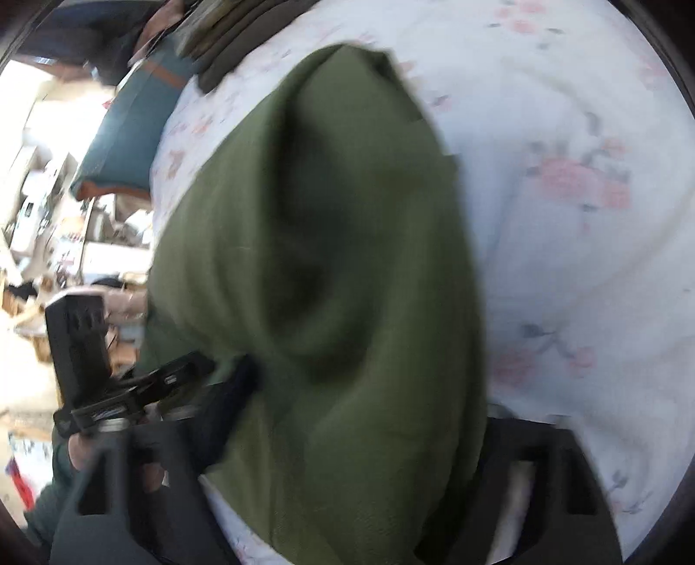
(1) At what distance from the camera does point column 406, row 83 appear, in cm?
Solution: 11.9 centimetres
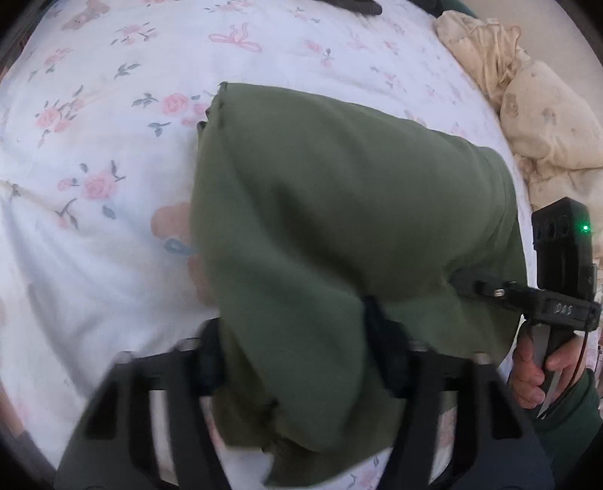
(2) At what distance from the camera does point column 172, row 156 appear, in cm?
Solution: 10.8 centimetres
